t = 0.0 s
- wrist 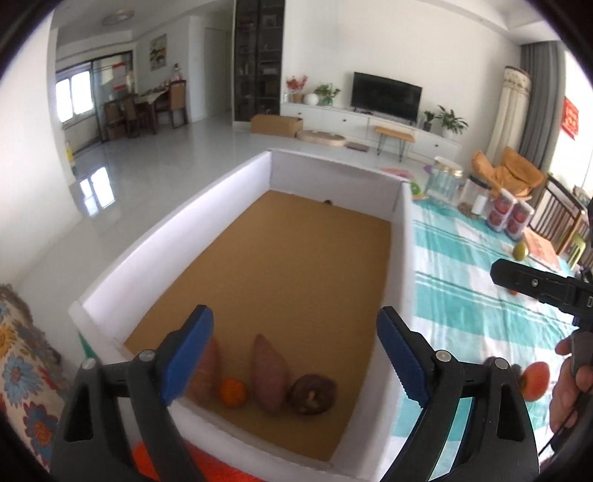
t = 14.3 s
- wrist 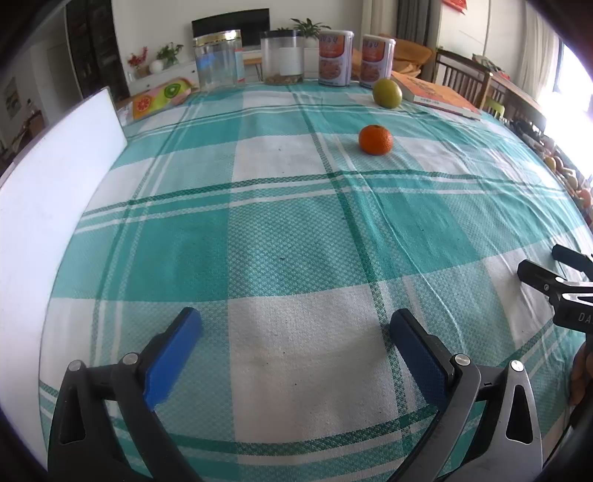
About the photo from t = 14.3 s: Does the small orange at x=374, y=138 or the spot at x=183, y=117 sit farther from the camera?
The spot at x=183, y=117.
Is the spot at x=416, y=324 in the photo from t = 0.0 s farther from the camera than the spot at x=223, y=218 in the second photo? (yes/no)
Yes.
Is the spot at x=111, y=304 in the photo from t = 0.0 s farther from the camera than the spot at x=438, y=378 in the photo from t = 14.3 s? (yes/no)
Yes.
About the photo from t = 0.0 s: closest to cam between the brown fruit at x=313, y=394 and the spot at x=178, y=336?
The spot at x=178, y=336.
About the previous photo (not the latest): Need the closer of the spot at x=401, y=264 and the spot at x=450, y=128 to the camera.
The spot at x=401, y=264.
